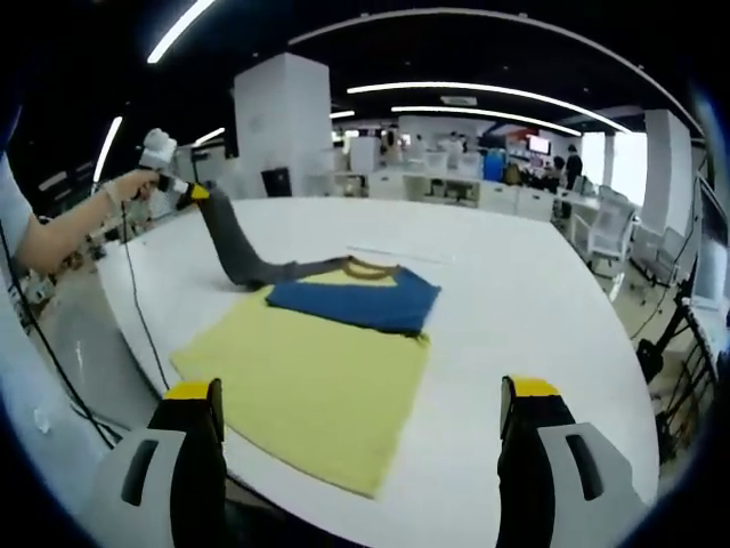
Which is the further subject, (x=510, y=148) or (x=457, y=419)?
(x=510, y=148)

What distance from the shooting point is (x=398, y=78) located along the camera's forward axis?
3.733 meters

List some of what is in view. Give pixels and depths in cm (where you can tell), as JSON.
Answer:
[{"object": "yellow garment", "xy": [308, 383], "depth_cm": 29.3}, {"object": "white table", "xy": [513, 285], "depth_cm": 45.9}, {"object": "mustard collar", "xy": [365, 270], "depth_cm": 54.7}, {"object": "cable", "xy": [139, 312]}]

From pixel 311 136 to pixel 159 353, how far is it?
10.852ft

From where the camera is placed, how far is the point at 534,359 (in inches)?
11.10

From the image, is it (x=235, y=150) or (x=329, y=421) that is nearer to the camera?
(x=329, y=421)

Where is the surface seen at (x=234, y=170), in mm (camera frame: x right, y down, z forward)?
(-1931, -1600, 3113)

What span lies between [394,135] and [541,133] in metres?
5.041

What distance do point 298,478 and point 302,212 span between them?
1031mm

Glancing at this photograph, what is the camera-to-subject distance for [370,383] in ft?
0.952

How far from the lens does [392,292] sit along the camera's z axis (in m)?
0.462

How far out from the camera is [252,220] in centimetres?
103.7

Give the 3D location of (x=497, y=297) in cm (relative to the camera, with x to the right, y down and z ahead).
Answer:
(27.7, 4.5, 43.0)

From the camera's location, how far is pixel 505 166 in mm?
1933

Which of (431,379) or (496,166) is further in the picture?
(496,166)

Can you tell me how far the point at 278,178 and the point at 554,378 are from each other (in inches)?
117.46

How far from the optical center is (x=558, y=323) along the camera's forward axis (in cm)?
33.5

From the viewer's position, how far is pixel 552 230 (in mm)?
778
